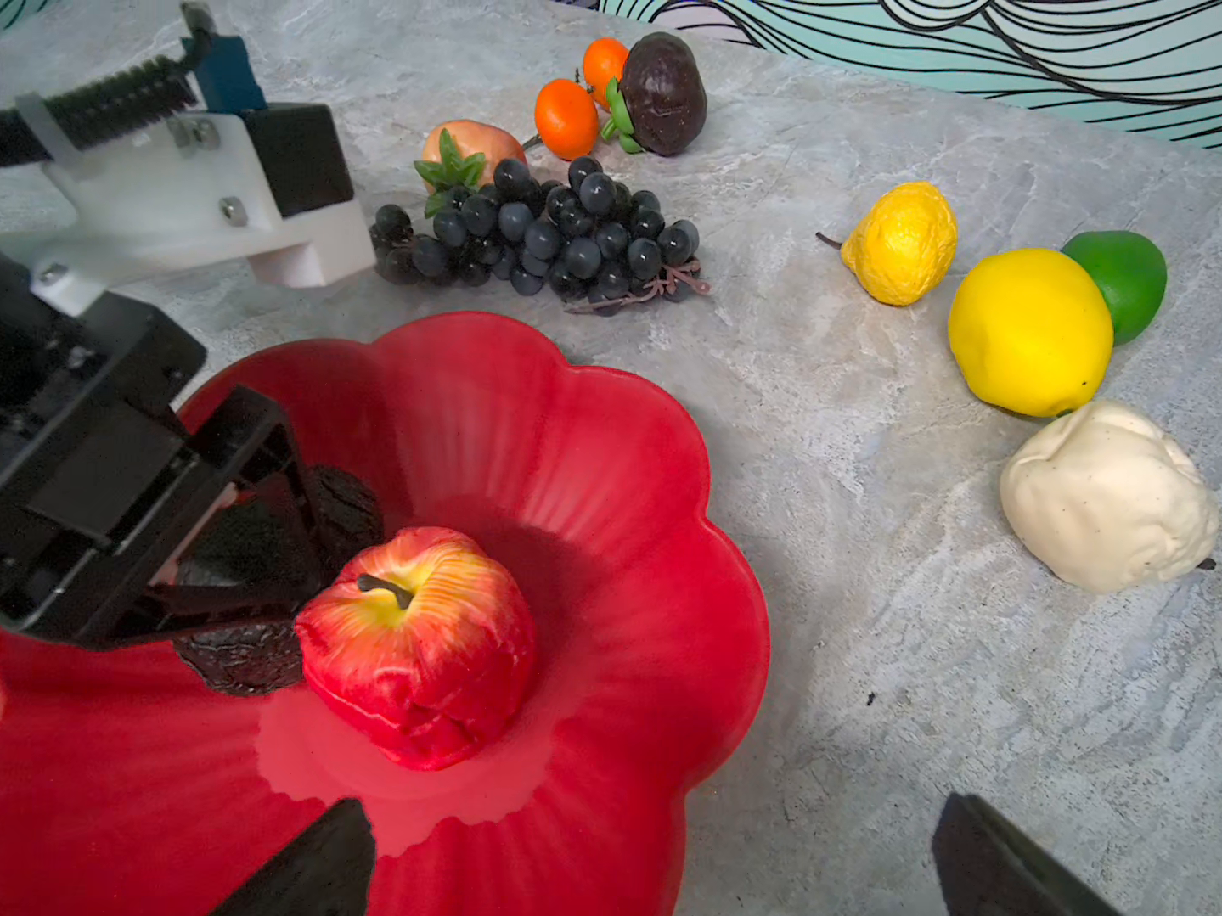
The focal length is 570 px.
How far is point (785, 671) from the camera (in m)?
0.233
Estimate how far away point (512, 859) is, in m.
0.191
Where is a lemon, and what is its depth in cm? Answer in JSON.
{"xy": [1029, 320], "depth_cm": 26.3}
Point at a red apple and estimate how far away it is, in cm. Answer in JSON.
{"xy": [418, 631], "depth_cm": 16.7}
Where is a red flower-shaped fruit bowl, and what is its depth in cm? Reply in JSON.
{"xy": [134, 787], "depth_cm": 18.8}
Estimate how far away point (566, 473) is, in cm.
25.5
